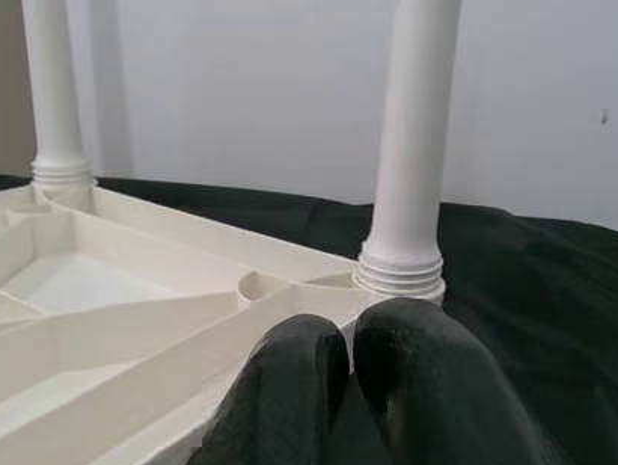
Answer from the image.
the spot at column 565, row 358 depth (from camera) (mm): 330
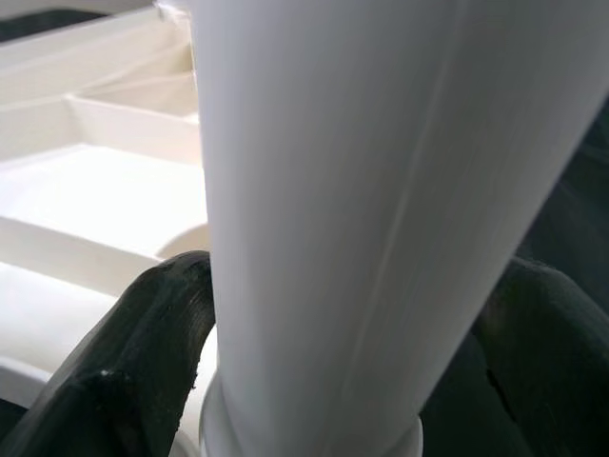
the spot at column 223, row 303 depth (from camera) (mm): 66
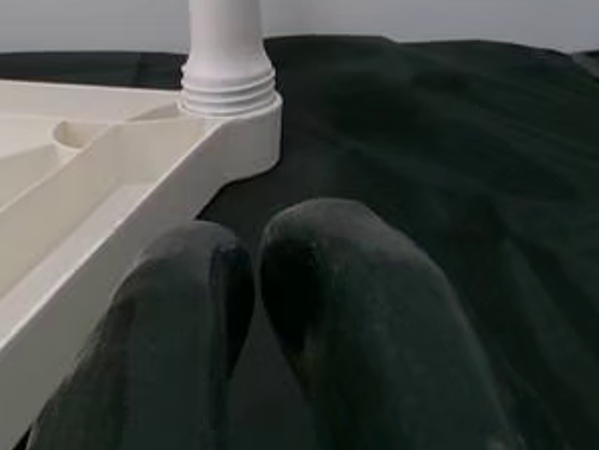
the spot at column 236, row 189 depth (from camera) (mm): 371
